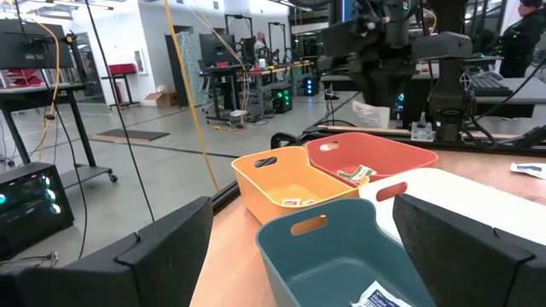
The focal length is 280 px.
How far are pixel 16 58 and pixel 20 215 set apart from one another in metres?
0.954

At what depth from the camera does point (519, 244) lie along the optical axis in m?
0.064

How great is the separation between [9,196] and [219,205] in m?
1.713

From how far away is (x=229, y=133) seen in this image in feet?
10.761

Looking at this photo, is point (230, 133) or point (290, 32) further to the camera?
point (290, 32)

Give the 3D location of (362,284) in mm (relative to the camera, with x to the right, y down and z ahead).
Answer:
(98, 144, 309)

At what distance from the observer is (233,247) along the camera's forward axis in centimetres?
39.8

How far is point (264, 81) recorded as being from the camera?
421.0cm

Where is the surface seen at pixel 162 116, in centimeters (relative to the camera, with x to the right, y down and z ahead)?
(-180.6, -64.0, 440.8)

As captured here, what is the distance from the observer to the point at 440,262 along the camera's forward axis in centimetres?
8.0

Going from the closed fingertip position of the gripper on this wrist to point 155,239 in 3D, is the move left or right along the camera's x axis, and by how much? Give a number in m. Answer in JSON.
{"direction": "left", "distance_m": 0.041}

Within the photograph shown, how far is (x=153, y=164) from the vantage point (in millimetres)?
2591

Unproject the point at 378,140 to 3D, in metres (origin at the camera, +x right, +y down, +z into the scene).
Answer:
(0.206, -0.032, 0.550)

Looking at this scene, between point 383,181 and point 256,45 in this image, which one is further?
point 256,45

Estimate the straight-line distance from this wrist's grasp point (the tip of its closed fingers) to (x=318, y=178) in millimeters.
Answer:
386

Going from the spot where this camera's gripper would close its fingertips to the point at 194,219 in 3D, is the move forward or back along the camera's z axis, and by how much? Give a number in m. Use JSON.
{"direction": "back", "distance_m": 0.021}

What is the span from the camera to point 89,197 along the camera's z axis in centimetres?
209.3

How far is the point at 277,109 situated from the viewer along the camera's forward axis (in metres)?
4.130

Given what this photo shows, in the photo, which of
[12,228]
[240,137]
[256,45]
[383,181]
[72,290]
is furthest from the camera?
[256,45]

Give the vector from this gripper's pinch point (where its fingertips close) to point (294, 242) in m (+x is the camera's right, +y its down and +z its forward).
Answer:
(0.012, 0.079, 0.203)

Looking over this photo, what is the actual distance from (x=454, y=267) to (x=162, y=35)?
5.601 m

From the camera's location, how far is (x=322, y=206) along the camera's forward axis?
12.33 inches

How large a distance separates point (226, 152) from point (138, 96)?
10.597ft

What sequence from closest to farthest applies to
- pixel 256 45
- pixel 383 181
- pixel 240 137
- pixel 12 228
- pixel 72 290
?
1. pixel 72 290
2. pixel 383 181
3. pixel 12 228
4. pixel 240 137
5. pixel 256 45

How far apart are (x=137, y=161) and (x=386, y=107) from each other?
9.033ft

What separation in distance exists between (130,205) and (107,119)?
2.866m
